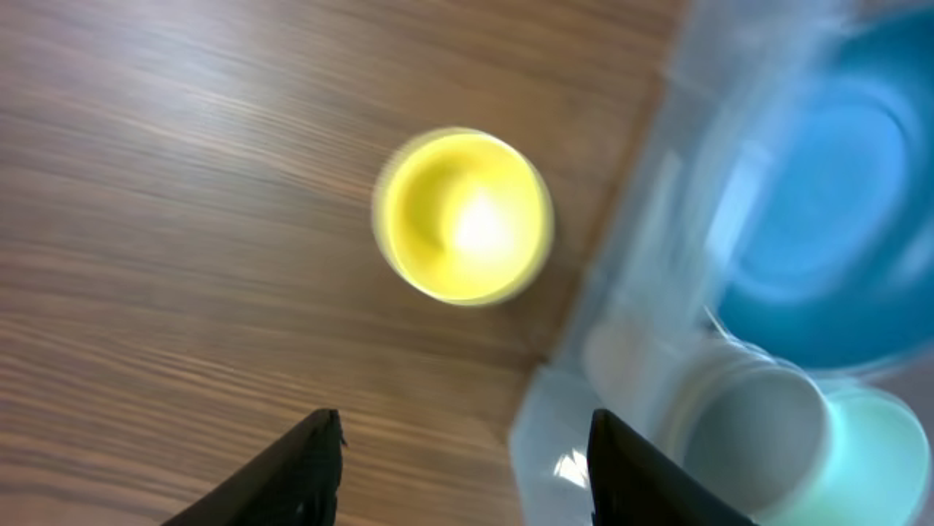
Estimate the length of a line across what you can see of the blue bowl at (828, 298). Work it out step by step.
Real size ≈ 19.3 cm
Edges: (826, 70), (826, 368)
Apparent size = 368 - 70 = 298 px
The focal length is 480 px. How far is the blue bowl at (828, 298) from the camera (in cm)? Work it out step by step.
Depth = focal length × real size / apparent size = 480 × 19.3 / 298 = 31.1 cm
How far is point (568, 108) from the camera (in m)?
0.30
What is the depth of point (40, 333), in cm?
27.7
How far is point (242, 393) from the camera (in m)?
0.30
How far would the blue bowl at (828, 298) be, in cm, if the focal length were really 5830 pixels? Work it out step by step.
Depth = focal length × real size / apparent size = 5830 × 19.3 / 298 = 377.6 cm
